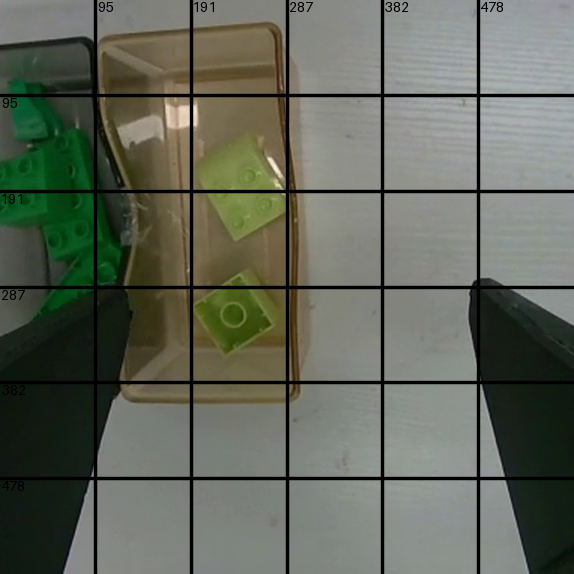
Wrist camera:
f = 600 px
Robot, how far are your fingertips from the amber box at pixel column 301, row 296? Around 6.5 in.
